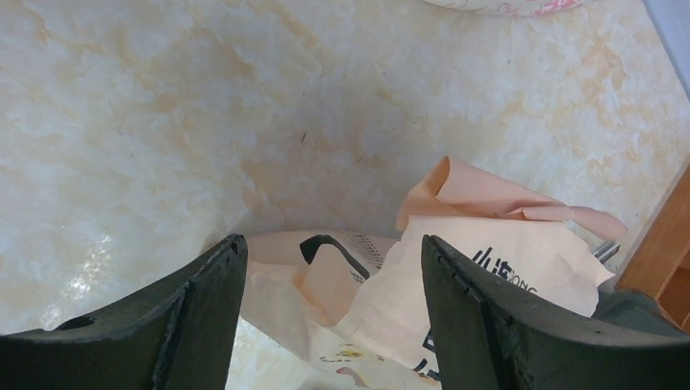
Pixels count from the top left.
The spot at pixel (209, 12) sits 29 centimetres from the camera.
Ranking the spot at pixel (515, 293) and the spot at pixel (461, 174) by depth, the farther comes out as the spot at pixel (461, 174).
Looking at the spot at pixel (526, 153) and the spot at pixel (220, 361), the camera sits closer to the spot at pixel (220, 361).
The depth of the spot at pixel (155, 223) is 30 centimetres.
